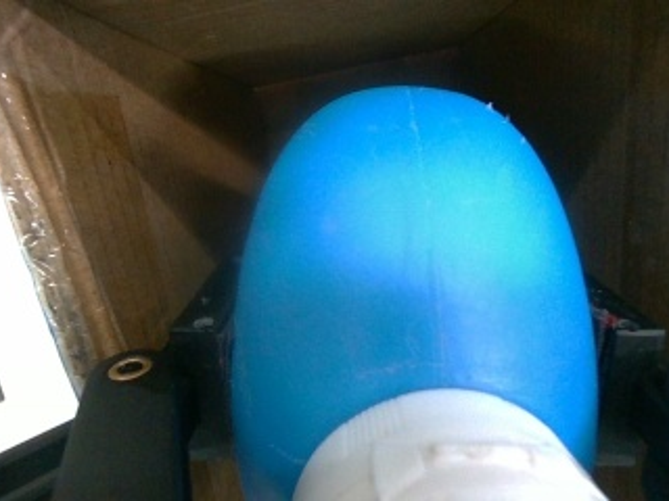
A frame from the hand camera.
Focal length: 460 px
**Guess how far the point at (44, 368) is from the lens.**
~0.272 metres

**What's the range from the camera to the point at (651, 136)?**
~0.083 metres

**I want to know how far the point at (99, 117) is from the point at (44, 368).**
~0.252 metres

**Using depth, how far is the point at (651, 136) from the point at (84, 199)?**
~0.100 metres

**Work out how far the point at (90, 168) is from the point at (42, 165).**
~0.012 metres

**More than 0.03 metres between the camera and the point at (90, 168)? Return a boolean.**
true

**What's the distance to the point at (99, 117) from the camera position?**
~0.077 metres

